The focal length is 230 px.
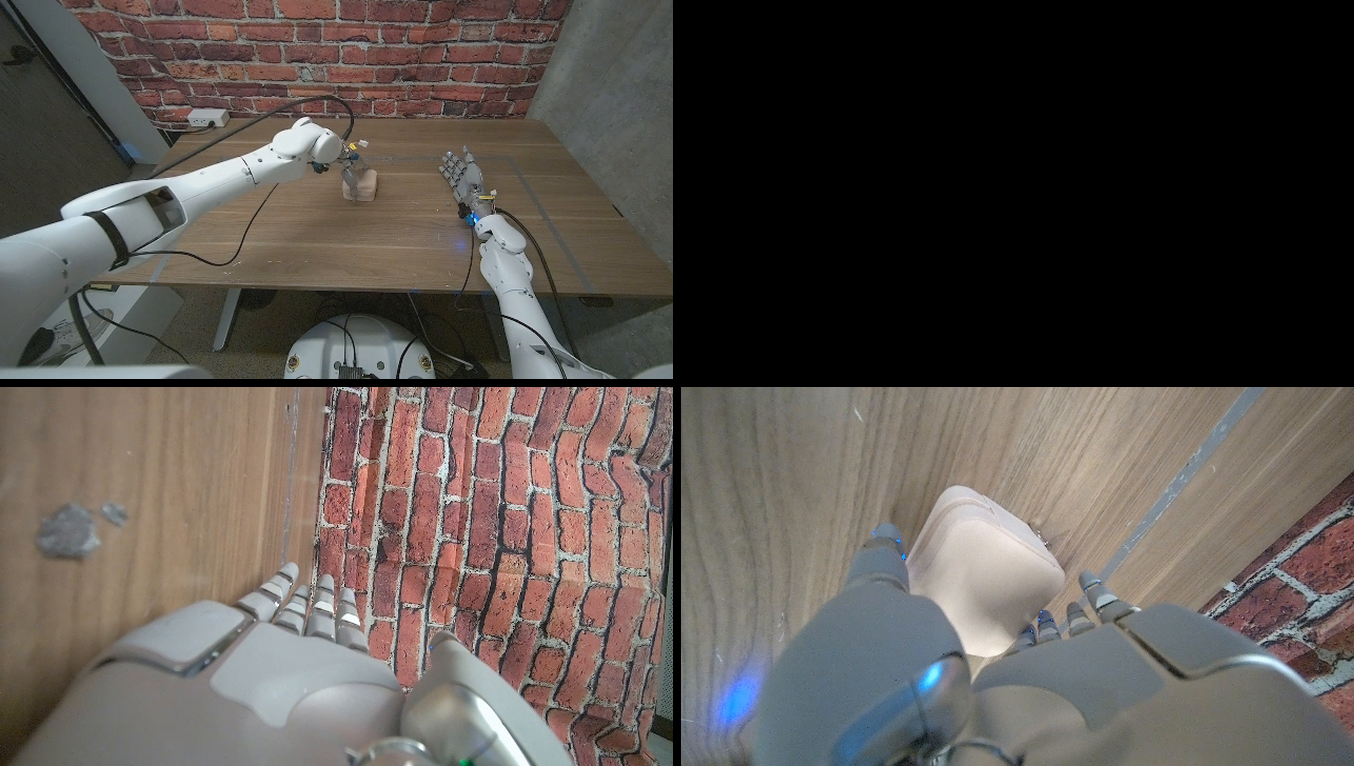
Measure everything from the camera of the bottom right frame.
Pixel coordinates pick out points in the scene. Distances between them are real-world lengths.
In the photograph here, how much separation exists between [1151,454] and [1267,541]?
0.990ft

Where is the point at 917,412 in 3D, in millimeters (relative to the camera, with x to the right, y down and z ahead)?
(-51, -84, 126)

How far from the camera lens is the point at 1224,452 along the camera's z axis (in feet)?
0.70

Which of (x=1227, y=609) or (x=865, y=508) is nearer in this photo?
(x=865, y=508)

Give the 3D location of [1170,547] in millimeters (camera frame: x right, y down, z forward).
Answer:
(183, -38, 271)

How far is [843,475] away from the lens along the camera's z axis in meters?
0.13

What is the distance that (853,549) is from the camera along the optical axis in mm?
157

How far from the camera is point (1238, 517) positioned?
28.1 centimetres

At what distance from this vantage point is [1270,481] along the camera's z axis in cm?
25.9

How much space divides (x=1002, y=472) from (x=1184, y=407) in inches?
5.70

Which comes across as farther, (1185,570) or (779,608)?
(1185,570)

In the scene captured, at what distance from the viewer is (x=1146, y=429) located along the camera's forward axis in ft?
0.57

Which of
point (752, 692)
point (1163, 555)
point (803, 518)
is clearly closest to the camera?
point (803, 518)

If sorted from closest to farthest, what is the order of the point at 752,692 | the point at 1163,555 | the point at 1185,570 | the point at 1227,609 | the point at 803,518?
the point at 803,518
the point at 752,692
the point at 1163,555
the point at 1185,570
the point at 1227,609

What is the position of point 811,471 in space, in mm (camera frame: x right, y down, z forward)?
(-108, -55, 126)

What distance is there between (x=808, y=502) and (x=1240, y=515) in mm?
417

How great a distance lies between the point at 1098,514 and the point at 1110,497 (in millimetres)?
16

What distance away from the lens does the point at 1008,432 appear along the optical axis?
146 mm

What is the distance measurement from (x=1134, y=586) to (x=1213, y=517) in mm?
107

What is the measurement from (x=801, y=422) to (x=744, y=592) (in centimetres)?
11.1

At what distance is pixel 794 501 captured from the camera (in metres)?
0.13

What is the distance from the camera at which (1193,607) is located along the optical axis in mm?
390
